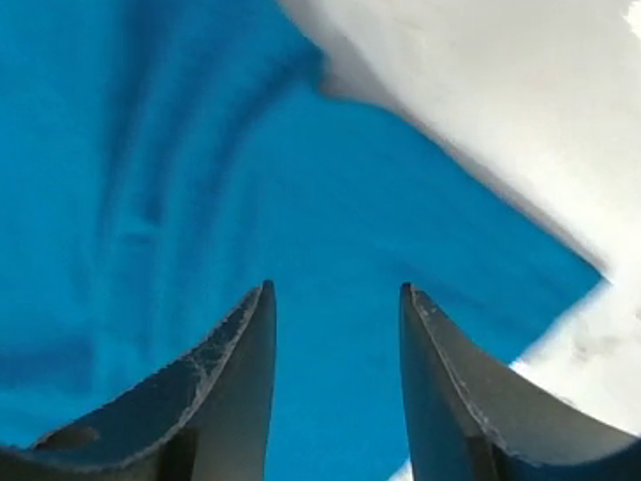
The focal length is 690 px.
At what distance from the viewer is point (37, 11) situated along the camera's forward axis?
0.747 feet

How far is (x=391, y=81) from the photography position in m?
0.203

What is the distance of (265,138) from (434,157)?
0.055 meters

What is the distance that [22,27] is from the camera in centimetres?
23.2

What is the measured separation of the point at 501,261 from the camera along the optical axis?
213 mm

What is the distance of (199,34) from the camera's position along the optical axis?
21.4cm

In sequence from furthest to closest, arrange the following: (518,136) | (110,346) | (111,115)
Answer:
1. (110,346)
2. (111,115)
3. (518,136)

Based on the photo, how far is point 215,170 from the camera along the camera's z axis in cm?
23.0

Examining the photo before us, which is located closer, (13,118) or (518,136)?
(518,136)

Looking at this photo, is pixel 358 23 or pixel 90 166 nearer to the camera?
pixel 358 23

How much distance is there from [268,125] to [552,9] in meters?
0.091

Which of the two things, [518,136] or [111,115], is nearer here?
[518,136]

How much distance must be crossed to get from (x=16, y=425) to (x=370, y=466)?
148mm

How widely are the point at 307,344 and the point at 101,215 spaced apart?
0.087 metres

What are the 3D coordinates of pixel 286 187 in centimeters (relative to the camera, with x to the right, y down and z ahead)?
(-1.1, -1.7, 22.5)

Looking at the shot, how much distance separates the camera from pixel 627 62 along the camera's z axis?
0.182m

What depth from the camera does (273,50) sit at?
0.209 meters

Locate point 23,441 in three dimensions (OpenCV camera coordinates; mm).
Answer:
(-125, 85, 298)

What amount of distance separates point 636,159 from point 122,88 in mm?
163

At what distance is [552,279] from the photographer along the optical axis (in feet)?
0.690

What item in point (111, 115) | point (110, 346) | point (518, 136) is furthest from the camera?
point (110, 346)

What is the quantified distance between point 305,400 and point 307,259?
0.186ft

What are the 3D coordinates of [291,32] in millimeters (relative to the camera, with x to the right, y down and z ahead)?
(-9, -63, 205)
